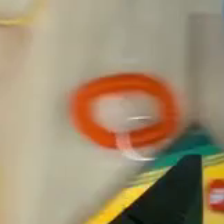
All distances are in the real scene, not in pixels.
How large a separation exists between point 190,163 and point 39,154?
172 millimetres

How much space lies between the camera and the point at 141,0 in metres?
0.261

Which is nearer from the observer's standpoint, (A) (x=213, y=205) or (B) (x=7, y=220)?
(A) (x=213, y=205)

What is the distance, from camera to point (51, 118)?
261 millimetres

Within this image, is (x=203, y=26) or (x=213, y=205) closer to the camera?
(x=213, y=205)

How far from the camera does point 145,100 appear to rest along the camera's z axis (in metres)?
0.253

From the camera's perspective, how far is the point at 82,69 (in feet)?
0.860

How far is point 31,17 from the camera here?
269mm

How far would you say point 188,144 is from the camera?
24.2 cm

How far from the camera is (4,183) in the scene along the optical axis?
261 millimetres

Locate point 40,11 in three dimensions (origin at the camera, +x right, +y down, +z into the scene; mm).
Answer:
(-39, -57, 269)

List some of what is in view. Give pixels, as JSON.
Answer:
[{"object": "red rubber band", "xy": [123, 111]}]

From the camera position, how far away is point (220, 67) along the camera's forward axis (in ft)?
0.824

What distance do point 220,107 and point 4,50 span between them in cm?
12.5

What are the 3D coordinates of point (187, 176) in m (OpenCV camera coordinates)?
(0.015, 0.013, 0.091)

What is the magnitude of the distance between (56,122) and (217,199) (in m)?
0.098

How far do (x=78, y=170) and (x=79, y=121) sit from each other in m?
0.027
